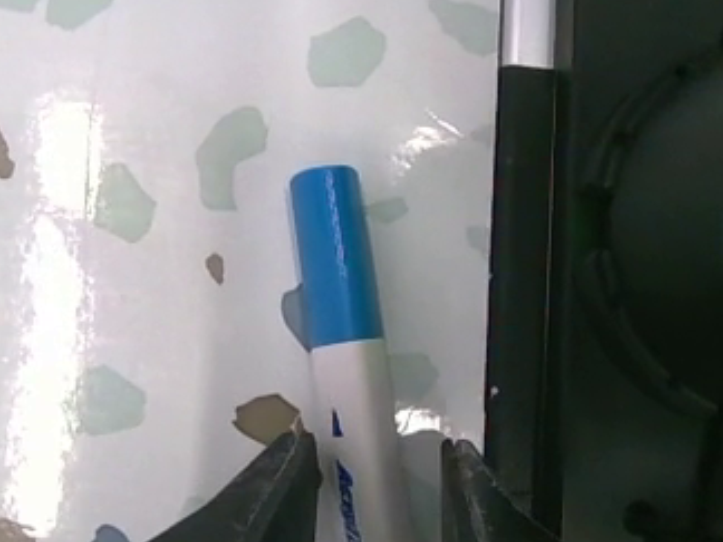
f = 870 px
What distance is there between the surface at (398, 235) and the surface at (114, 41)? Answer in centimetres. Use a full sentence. The Euclidean distance from the surface at (398, 235) to the surface at (114, 41) measures 6.0 centimetres.
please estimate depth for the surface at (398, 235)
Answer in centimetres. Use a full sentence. The surface at (398, 235) lies at roughly 15.9 centimetres from the camera.
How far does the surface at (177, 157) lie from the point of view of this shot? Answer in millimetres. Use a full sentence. From where the picture was taken, the surface at (177, 157) is about 157 millimetres away.
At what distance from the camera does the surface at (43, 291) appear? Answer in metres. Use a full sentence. The surface at (43, 291) appears at a camera distance of 0.152 metres.
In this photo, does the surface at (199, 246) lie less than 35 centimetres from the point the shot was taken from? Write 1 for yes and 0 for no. 1
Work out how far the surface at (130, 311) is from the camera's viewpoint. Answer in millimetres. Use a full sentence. The surface at (130, 311) appears at a camera distance of 153 millimetres.
